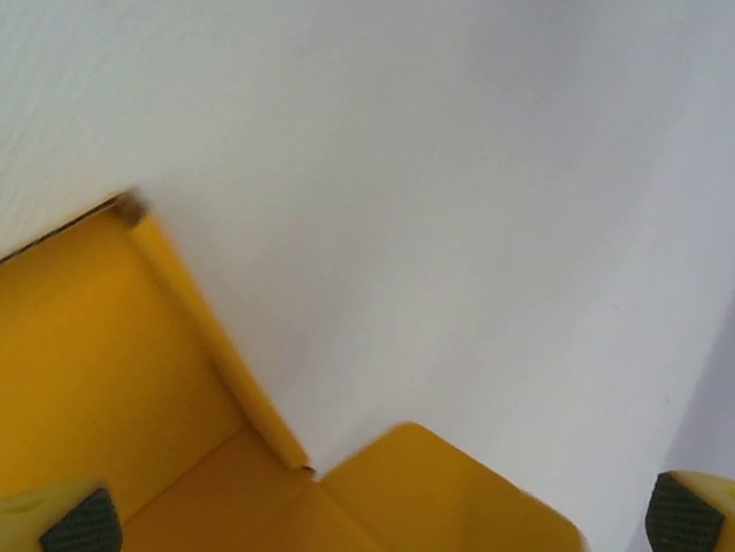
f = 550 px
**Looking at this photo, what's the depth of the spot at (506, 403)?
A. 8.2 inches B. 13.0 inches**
B

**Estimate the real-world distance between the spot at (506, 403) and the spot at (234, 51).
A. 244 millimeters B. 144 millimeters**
A

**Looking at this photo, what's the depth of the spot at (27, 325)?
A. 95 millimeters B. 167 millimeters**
B

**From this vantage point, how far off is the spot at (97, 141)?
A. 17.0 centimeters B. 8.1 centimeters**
A

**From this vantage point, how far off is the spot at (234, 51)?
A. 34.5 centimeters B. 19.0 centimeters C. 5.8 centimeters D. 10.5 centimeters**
B

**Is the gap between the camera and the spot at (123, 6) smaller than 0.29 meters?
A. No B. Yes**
B

